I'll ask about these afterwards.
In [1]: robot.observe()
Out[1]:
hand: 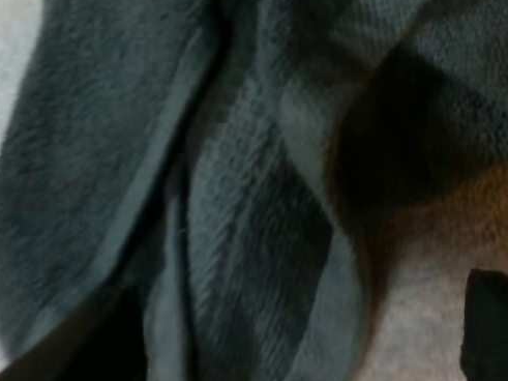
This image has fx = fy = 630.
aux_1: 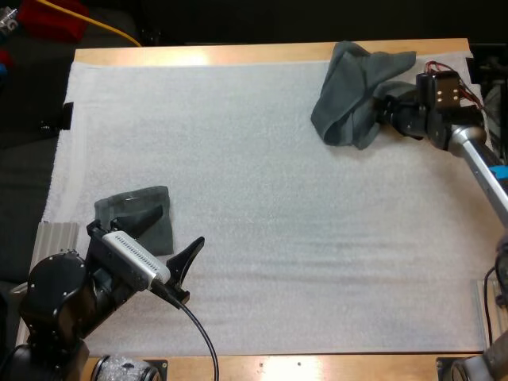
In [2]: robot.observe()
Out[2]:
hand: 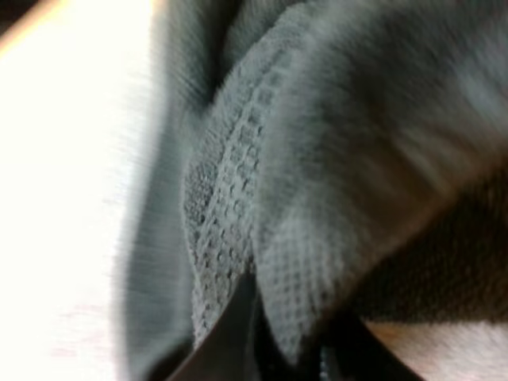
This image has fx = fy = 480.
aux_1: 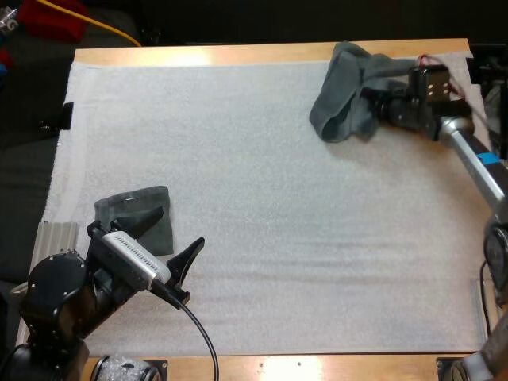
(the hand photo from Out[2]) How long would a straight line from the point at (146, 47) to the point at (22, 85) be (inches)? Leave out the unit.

4.9

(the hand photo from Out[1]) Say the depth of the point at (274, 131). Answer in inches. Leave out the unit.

7.4

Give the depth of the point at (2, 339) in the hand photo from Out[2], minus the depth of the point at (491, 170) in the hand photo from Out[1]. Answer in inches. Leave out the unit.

5.9

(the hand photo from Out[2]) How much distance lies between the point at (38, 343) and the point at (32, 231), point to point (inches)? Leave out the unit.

2.9

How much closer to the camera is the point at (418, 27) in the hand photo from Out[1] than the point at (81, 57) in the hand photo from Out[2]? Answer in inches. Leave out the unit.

5.3

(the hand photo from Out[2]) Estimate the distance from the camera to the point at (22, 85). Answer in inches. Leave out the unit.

13.7

